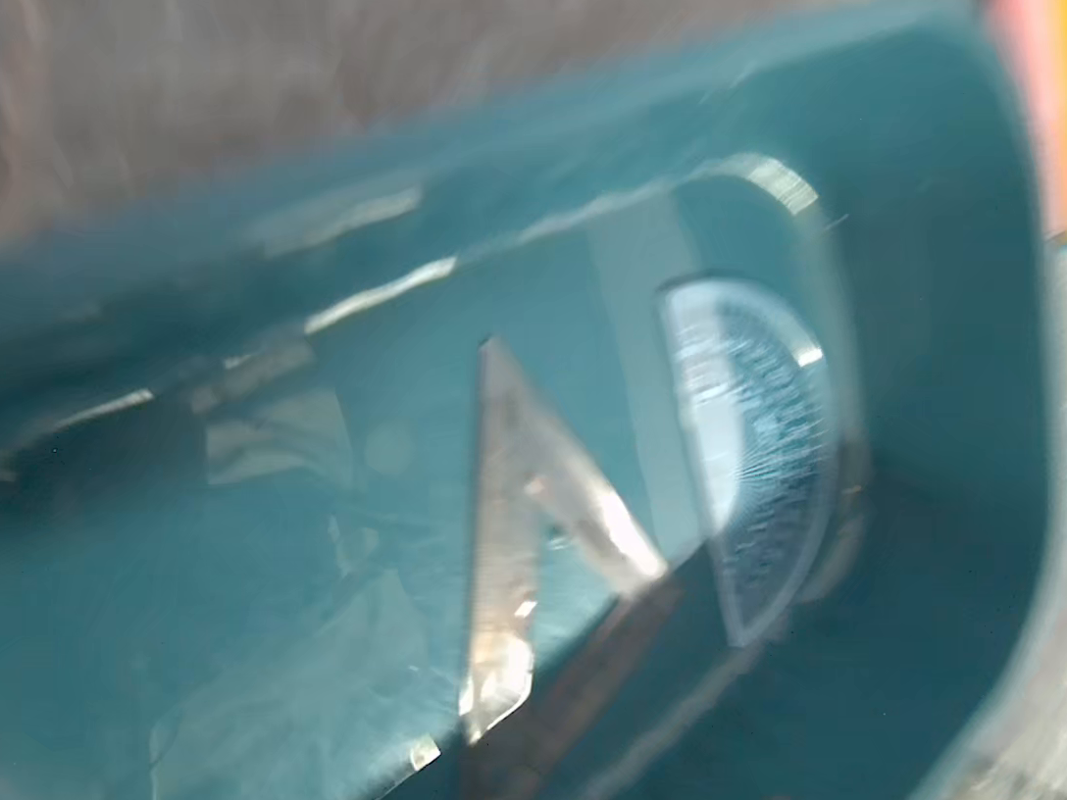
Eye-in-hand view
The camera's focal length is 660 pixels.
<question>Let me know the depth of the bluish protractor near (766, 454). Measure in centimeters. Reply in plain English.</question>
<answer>The bluish protractor near (766, 454) lies at roughly 19.8 cm from the camera.</answer>
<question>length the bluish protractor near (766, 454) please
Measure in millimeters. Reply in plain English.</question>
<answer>The estimated length of the bluish protractor near (766, 454) is 100 mm.</answer>
